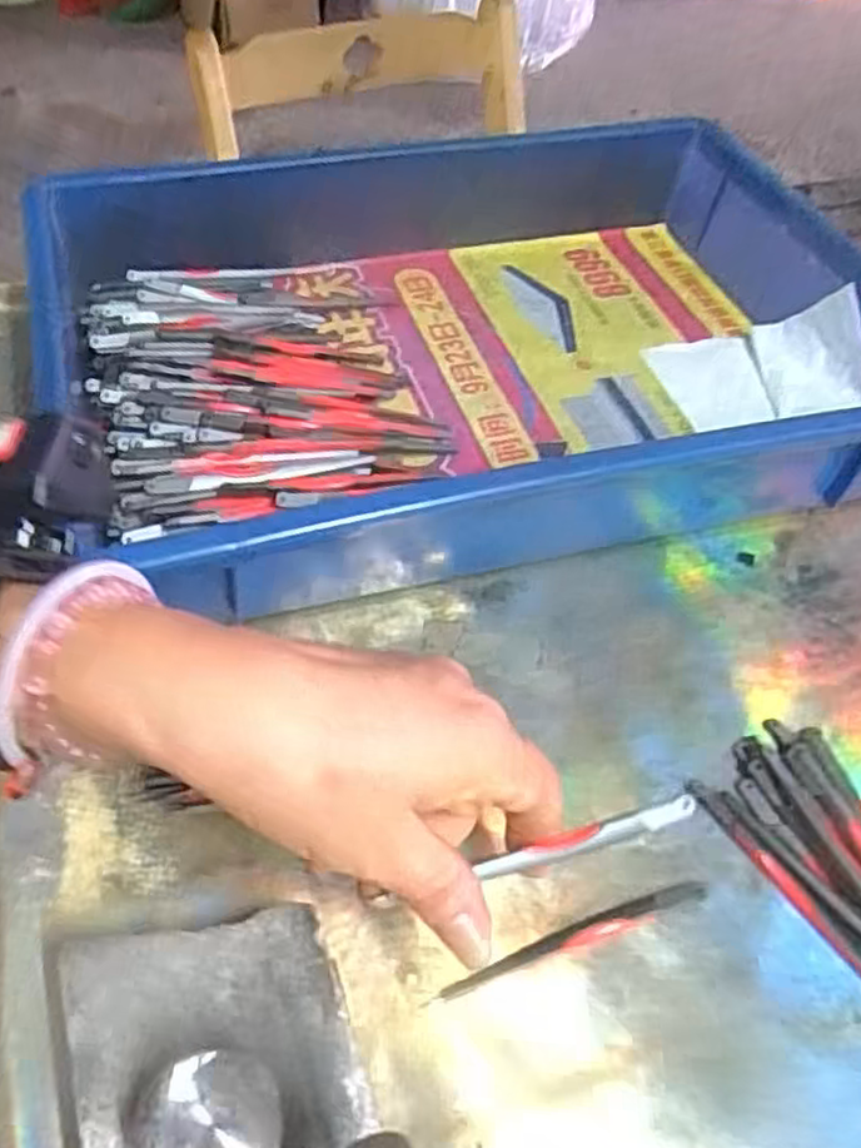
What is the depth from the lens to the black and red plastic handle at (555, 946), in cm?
30.5
